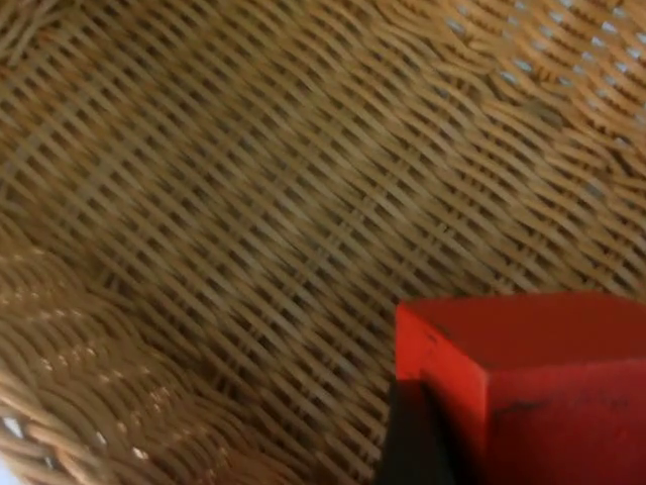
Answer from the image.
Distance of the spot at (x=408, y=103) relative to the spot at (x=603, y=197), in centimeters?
about 6.8 centimeters
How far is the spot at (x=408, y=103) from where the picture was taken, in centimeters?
about 20.4 centimeters
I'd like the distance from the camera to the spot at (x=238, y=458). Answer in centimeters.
about 16.2 centimeters
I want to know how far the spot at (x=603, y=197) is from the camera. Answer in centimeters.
about 19.2 centimeters
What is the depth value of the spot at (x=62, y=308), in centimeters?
about 17.4 centimeters
